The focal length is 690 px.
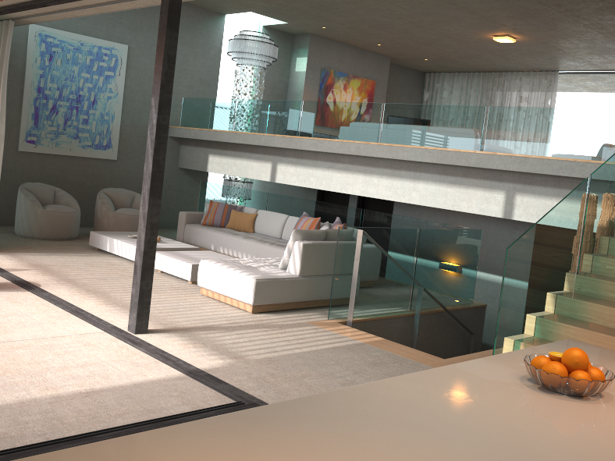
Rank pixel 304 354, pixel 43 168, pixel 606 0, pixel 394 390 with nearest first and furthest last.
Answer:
pixel 394 390
pixel 304 354
pixel 606 0
pixel 43 168

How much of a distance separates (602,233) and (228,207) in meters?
6.15

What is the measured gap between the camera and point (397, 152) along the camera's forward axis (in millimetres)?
9066

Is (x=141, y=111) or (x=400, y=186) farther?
(x=141, y=111)

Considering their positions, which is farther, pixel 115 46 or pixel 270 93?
pixel 270 93

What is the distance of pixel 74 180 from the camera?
12014 millimetres

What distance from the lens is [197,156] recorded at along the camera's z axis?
12.9 m

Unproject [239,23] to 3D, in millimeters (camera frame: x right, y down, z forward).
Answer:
(-1379, -4227, 13982)

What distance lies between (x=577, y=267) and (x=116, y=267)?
5.46 m

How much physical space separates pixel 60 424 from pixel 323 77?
1188 centimetres

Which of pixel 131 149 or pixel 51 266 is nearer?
pixel 51 266

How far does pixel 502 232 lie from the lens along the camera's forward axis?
398 inches

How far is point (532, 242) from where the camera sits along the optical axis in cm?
563

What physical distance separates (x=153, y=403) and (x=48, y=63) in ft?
28.1

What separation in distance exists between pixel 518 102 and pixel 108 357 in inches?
519

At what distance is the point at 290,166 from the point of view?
1104cm

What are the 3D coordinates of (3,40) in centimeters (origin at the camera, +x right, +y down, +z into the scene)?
(-383, -241, 875)

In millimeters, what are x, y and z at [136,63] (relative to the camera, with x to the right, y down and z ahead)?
(-3087, -3014, 12437)

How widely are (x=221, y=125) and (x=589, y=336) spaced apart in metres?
8.19

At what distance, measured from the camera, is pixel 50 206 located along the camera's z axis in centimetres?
1049

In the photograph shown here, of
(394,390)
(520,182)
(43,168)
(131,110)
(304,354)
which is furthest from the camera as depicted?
(131,110)

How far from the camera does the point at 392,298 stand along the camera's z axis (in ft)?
25.9

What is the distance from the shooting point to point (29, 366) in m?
4.89
